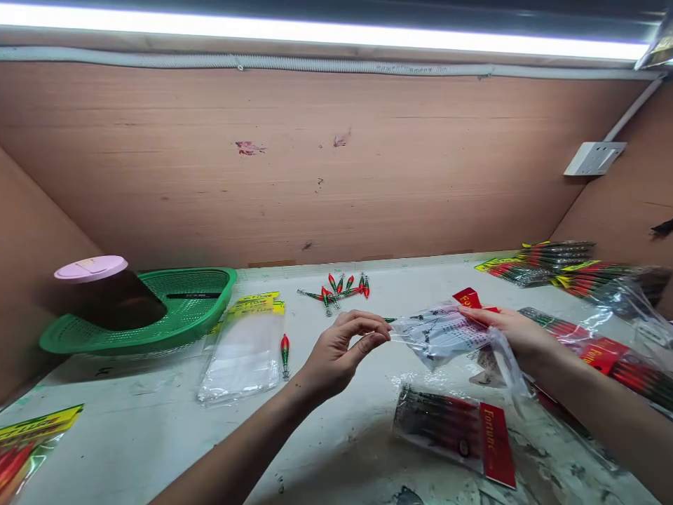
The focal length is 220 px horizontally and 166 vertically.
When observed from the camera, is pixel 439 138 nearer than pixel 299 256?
Yes

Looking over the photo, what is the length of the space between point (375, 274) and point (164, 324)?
524 millimetres

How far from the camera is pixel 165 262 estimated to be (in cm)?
62.4

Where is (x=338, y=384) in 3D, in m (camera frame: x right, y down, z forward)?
(0.004, 0.179, 0.225)

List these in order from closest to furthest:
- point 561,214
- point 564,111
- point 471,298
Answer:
1. point 471,298
2. point 564,111
3. point 561,214

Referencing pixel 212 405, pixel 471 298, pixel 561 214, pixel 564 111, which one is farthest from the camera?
pixel 561 214

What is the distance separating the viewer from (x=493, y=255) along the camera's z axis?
679mm

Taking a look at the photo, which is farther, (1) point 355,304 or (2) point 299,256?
(2) point 299,256

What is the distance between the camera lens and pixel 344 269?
26.08 inches

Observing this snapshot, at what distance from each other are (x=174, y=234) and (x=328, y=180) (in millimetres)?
407

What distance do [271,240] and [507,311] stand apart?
0.506m

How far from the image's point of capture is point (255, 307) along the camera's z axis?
52.1 centimetres

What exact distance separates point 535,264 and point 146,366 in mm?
956

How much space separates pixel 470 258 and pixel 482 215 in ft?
0.674

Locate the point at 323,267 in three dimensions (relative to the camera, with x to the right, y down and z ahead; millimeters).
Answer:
(-34, 61, 671)

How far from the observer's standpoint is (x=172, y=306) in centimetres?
58.3

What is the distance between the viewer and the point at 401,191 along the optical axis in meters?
0.495

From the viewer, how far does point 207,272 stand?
1.943 ft

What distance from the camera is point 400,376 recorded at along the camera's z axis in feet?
1.163

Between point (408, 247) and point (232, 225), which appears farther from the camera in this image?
point (408, 247)

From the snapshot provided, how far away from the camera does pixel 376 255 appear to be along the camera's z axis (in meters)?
0.627

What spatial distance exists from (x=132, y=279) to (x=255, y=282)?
0.807ft

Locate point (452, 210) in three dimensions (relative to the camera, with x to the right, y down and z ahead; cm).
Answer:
(29.9, -14.3, 53.7)
